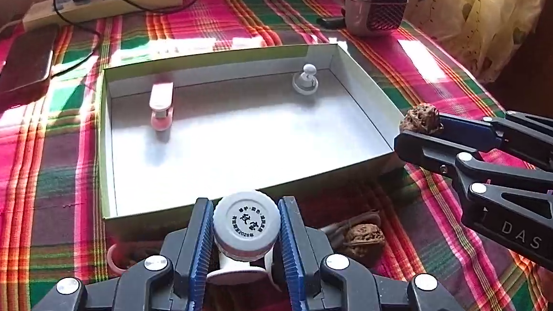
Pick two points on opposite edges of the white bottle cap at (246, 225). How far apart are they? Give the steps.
True size ~ 2.7 cm
Edge pixels: (246, 191), (246, 261)
Size in the image = 261 - 191 = 70 px
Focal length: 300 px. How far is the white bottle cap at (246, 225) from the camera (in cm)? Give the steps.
Distance = focal length * true size / size in the image = 300 * 2.7 / 70 = 11.6 cm
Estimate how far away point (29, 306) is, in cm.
12.6
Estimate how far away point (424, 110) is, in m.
0.152
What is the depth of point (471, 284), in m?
0.159
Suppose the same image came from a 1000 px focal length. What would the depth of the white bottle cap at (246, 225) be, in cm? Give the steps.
Distance = focal length * true size / size in the image = 1000 * 2.7 / 70 = 38.6 cm
